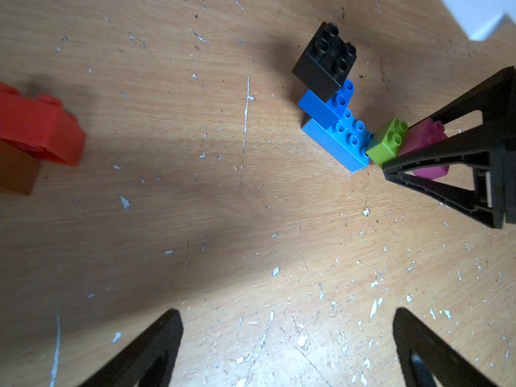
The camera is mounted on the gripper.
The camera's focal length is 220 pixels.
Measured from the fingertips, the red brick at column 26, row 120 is 0.141 metres away.
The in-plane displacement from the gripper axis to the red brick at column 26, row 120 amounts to 0.115 metres left and 0.072 metres up.
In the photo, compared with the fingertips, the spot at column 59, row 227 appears higher.
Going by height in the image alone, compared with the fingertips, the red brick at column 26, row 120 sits higher.
